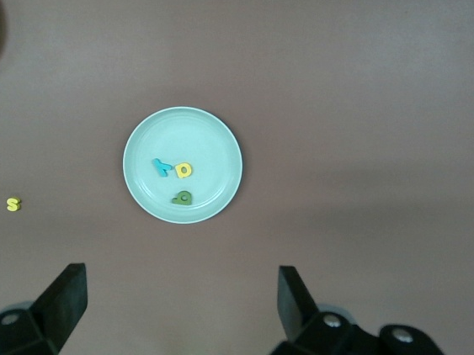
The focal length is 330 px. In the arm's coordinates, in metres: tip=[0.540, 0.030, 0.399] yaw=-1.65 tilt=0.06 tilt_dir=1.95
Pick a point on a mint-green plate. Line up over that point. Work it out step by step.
Mint-green plate: at (177, 135)
Spot straight below the gripper: (210, 156)
Gap right in the picture ≈ -0.056 m
Gap up in the picture ≈ 0.036 m
Picture right, in the arm's axes = (cos(yaw), sin(yaw)) = (cos(-1.65), sin(-1.65)) = (-0.079, -0.997)
Picture up, in the arm's axes = (-sin(yaw), cos(yaw)) = (0.997, -0.079)
Move = gap right × picture right + gap up × picture up = -0.056 × (-0.079, -0.997) + 0.036 × (0.997, -0.079) = (0.040, 0.053) m
Target = tip + move = (0.540, 0.030) + (0.040, 0.053) = (0.580, 0.083) m
Length of the move = √(0.040² + 0.053²) = 0.066 m
Lined up to begin with (within 0.02 m)? 0.066 ≥ 0.02, so no
